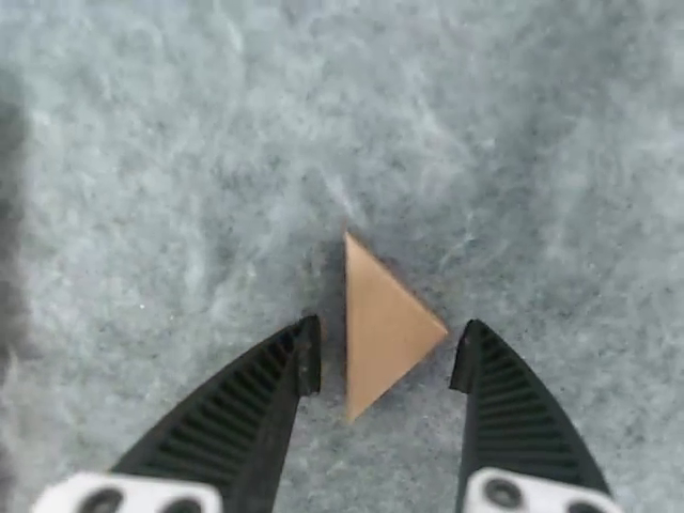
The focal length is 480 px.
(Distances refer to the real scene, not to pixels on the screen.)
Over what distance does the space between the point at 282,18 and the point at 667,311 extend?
0.131 meters

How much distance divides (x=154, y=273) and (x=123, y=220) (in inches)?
0.55

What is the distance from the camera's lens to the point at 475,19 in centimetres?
11.4

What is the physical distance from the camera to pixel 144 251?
0.377ft

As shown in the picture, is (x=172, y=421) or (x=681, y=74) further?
(x=681, y=74)

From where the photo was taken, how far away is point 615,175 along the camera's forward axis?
12.8cm

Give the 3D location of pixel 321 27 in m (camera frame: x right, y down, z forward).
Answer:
(-0.004, -0.050, 0.109)

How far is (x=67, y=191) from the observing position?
0.361 feet

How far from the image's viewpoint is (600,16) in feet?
0.386

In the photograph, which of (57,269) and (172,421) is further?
(57,269)

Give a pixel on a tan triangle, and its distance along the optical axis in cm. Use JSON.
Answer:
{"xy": [379, 322], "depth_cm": 11.7}

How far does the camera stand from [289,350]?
0.364 ft

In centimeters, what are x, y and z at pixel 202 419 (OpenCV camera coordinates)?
(-2.5, 3.1, 8.9)

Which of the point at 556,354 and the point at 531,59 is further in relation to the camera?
the point at 556,354

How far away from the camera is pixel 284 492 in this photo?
135mm

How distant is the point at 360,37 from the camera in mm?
111

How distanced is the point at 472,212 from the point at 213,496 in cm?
8.8

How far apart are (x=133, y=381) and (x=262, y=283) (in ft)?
0.132
